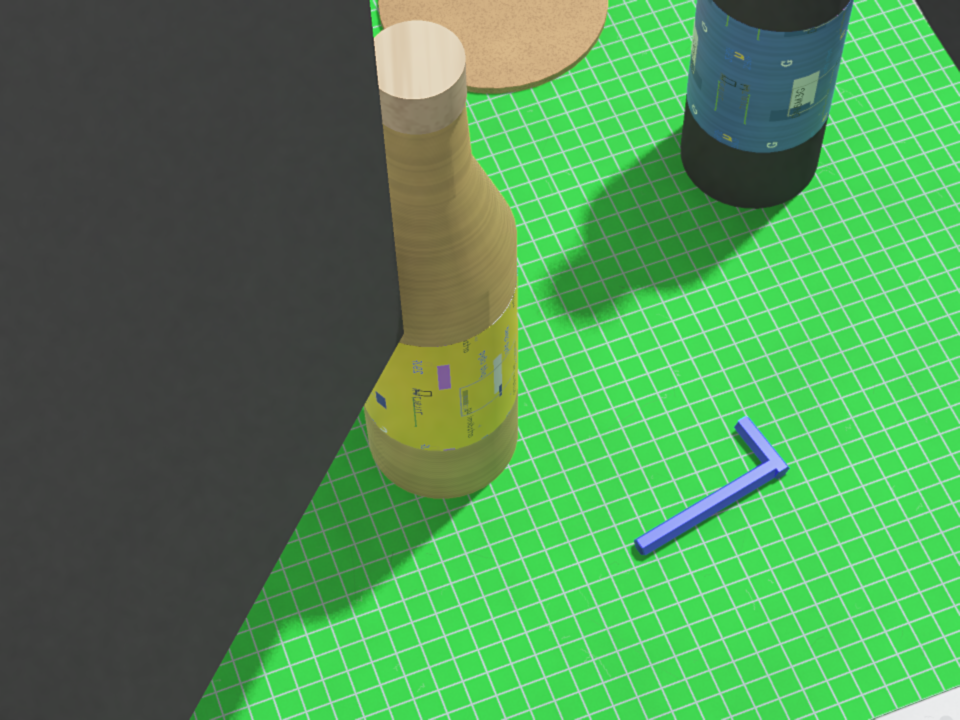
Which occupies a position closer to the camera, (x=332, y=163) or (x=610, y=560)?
(x=332, y=163)

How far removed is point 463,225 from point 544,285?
189 millimetres

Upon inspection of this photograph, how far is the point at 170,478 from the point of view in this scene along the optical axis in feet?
1.641

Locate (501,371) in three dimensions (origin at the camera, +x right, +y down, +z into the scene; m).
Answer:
(0.008, 0.004, 0.700)

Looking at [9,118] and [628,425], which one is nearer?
[9,118]

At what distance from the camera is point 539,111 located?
85.8cm

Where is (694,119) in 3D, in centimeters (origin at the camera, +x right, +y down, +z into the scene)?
(8.9, -10.0, 80.4)

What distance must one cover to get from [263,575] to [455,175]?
0.138 m

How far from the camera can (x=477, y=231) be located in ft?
2.071

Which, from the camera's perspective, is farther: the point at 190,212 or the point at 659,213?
the point at 659,213

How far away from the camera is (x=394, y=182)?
23.99 inches

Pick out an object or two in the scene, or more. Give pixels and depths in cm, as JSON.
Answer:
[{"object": "hex key", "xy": [723, 494], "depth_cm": 75.2}]

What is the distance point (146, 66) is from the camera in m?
0.403

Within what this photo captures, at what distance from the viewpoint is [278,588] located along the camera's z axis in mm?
743

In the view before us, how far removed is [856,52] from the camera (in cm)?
87.1

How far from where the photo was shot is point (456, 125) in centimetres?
59.2

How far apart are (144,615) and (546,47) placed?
426 mm

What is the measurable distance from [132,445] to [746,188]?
0.410 meters
